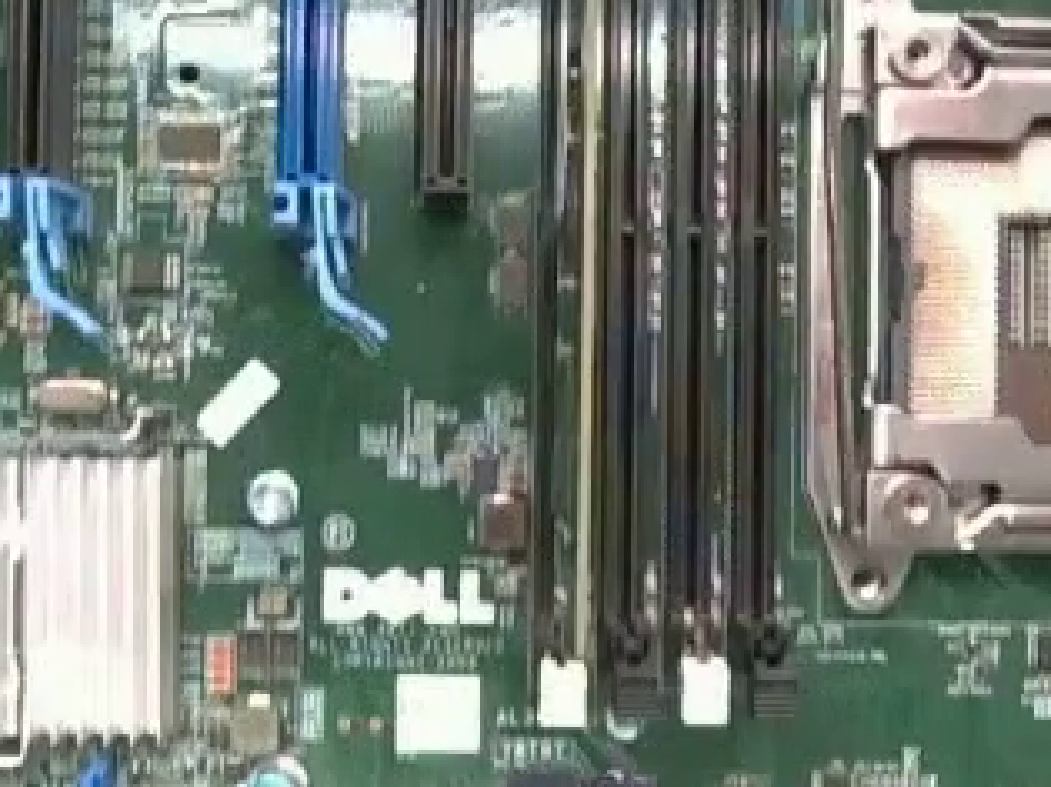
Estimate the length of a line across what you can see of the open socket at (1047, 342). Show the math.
Real span ≈ 8.4 cm
Opposite edges: (1047, 18), (1047, 551)
Span in pixels = 551 - 18 = 533 px
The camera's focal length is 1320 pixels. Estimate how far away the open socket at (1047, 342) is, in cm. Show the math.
Depth = focal length · real span / span in pixels = 1320 · 8.4 / 533 = 20.8 cm
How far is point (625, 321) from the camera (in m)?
0.203
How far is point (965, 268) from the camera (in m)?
0.205
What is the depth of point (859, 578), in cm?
20.7
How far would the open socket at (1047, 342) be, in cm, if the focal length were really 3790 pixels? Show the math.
Depth = focal length · real span / span in pixels = 3790 · 8.4 / 533 = 59.7 cm
